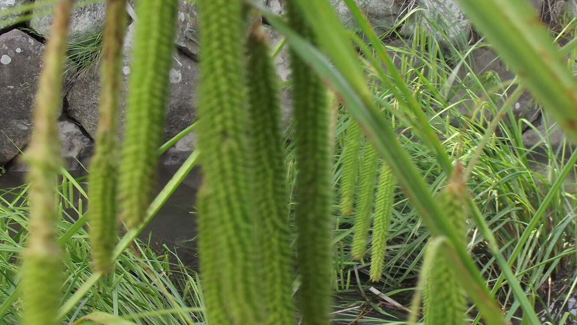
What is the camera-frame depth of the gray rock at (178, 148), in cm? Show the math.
Opposite edges: (162, 163), (195, 134)
Real span across the view: about 25.4 cm
Apparent span = sqrt((195 - 162)^2 + (163 - 134)^2) = 44 px
Focal length: about 640 px
Depth = focal length * real span / apparent span = 640 * 25.4 / 44 = 369.5 cm
